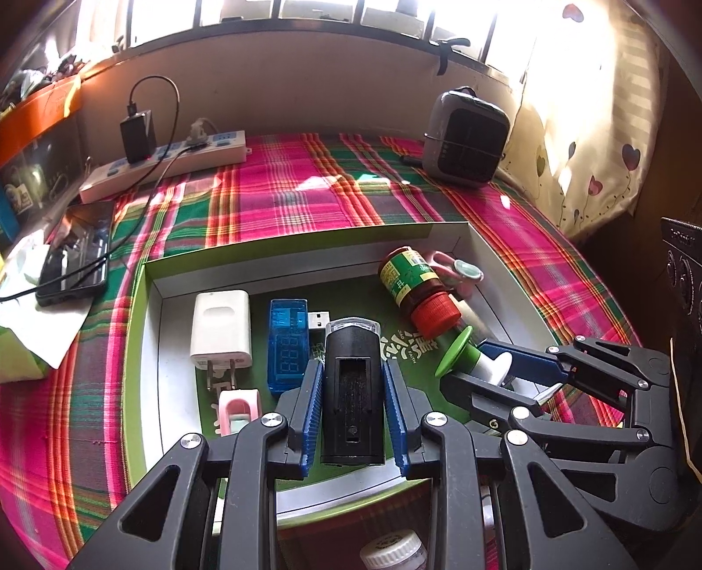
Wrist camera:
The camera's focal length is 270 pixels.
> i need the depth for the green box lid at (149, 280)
13.4 cm
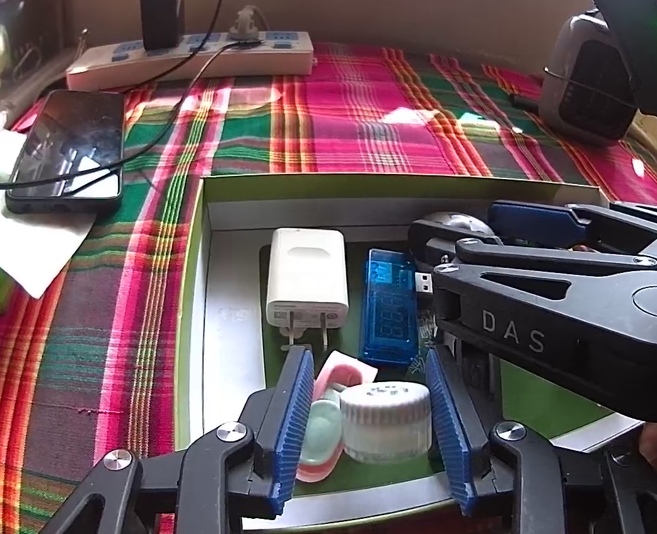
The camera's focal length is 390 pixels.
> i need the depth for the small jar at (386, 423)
9.8 cm
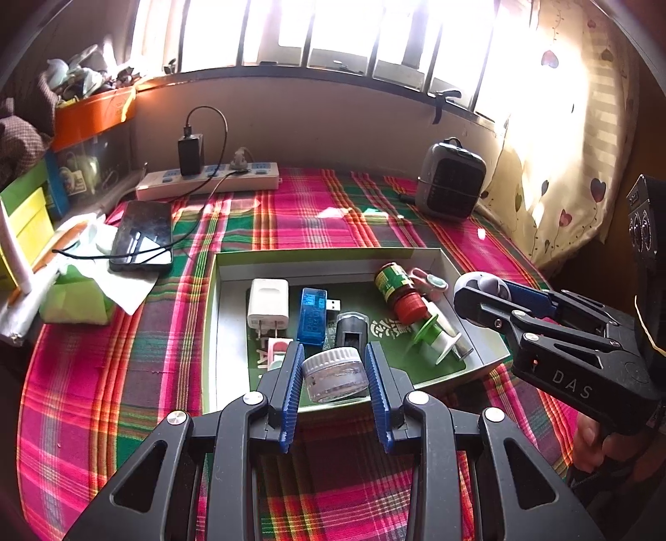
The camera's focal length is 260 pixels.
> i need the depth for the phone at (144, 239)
23.3 cm
